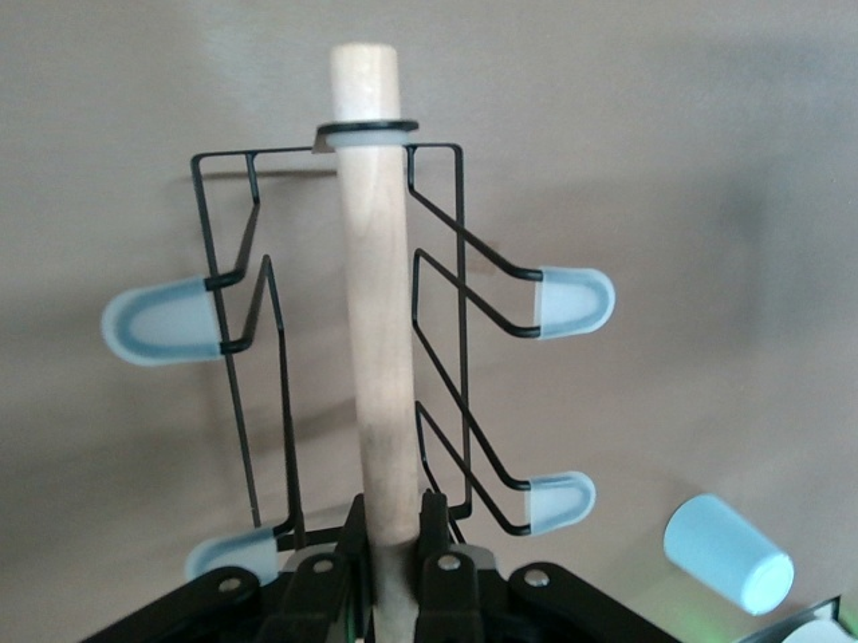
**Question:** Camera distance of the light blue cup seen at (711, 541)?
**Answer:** 46.4cm

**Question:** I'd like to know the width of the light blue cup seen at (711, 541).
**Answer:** 6.6cm

